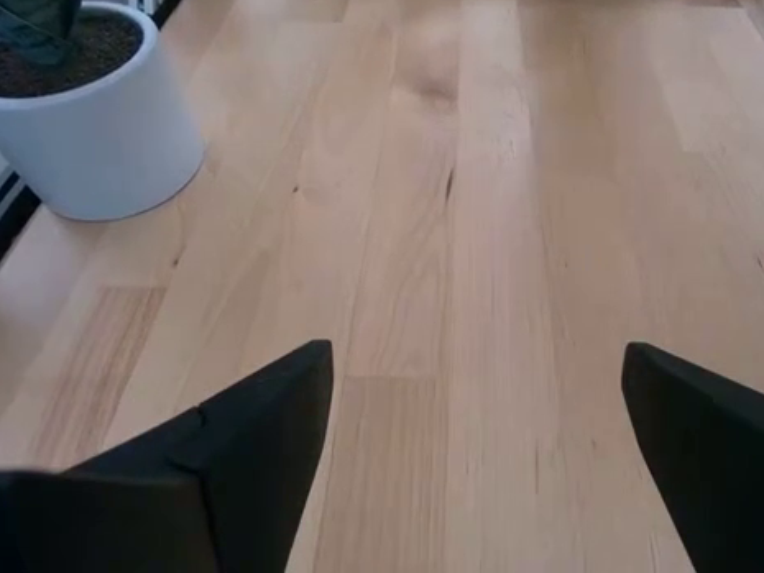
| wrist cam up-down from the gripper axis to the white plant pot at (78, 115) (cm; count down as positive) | -3.9 |
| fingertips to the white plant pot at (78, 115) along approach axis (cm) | 15.7 |
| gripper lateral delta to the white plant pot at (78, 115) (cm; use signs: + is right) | -17.4 |
